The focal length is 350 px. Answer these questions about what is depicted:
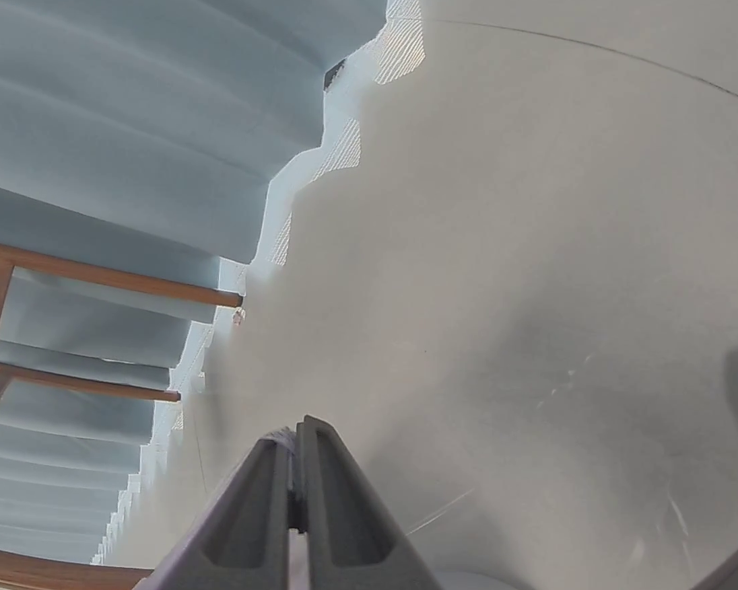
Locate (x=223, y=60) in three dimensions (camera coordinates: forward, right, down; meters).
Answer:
(0.334, -0.166, -0.279)

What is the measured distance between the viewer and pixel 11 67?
0.750 ft

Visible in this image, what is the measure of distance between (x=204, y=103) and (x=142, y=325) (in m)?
0.474

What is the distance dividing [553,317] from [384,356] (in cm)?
15.7

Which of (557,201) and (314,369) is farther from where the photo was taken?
(314,369)

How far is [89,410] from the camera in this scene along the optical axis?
625 millimetres

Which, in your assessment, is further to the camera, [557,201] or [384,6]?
[384,6]

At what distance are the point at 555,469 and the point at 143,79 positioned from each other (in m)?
0.529

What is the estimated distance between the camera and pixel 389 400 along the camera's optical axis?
320 millimetres

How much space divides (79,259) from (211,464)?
0.415 metres

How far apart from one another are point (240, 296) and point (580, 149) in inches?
21.08

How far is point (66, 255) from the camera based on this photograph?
40.9cm

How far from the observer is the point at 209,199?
1.540 ft

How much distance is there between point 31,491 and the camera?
69.5 cm

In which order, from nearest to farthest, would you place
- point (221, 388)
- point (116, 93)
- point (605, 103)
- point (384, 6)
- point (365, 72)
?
point (605, 103) < point (116, 93) < point (384, 6) < point (365, 72) < point (221, 388)

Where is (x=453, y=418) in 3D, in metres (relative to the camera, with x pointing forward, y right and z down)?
(0.272, 0.068, 0.097)

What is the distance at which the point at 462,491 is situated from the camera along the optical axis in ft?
0.819

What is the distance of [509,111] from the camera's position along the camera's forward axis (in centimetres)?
28.1

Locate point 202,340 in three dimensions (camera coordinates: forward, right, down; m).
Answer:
(0.691, -0.352, 0.105)

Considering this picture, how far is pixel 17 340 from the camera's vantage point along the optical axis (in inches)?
17.90

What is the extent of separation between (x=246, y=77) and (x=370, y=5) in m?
0.184

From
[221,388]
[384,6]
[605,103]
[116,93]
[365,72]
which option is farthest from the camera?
[221,388]

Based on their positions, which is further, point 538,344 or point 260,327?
point 260,327
